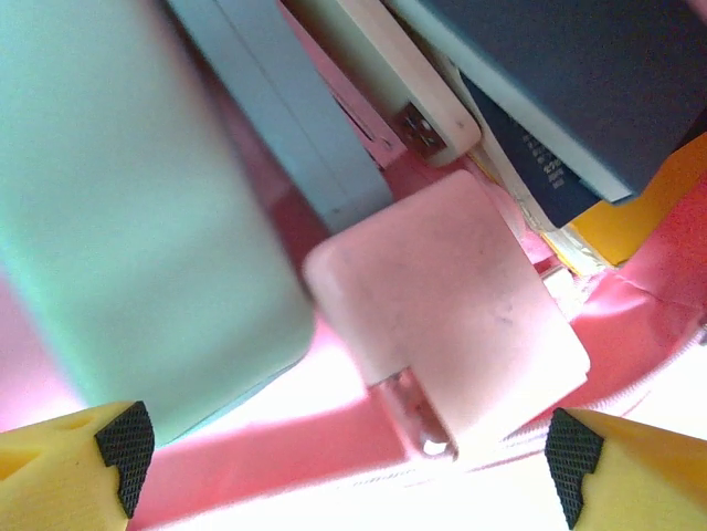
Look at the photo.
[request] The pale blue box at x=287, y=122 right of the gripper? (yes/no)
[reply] no
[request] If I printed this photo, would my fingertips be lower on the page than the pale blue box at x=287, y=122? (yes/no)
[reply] yes
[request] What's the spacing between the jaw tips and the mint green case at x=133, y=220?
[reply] 3.3 inches
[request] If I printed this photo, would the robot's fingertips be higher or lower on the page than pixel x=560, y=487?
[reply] higher
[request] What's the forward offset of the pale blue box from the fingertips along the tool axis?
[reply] 3.3 inches
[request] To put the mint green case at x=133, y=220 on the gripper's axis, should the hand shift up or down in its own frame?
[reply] up
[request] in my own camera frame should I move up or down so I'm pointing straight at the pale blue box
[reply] up
